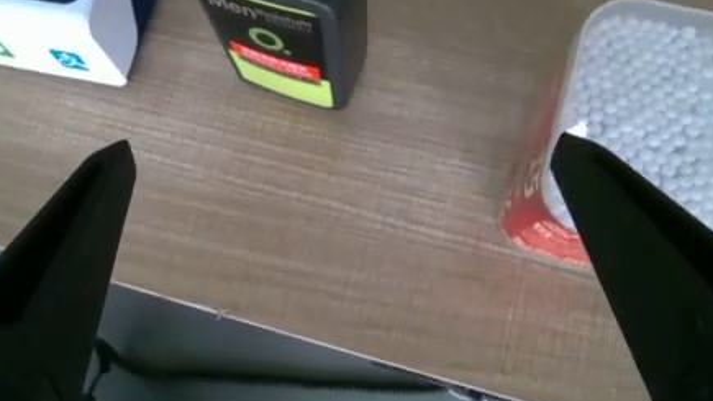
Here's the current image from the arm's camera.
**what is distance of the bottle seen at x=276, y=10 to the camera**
It's 0.184 m away.

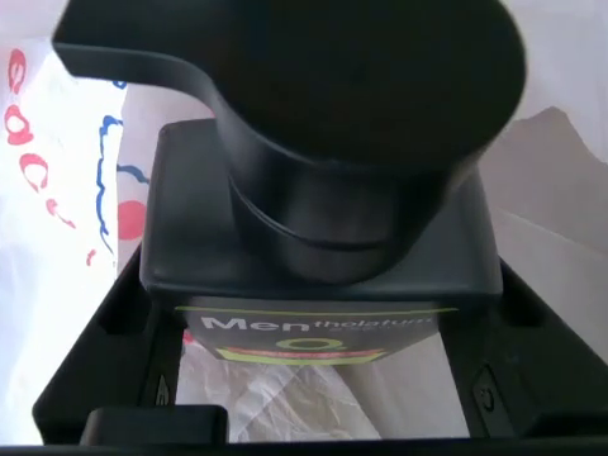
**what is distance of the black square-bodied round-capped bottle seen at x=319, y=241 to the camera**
It's 0.057 m away.

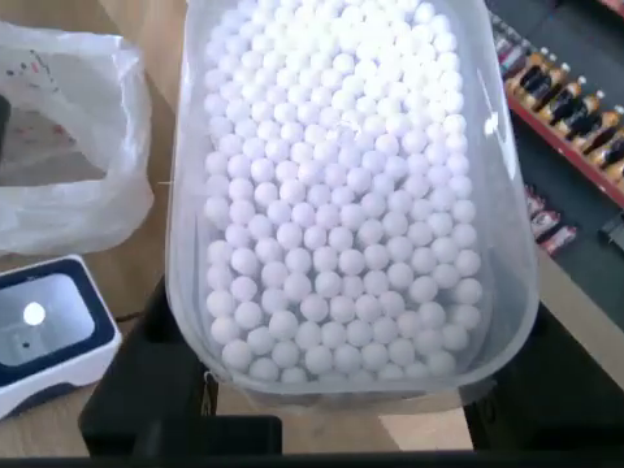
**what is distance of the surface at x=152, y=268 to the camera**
It's 0.469 m away.

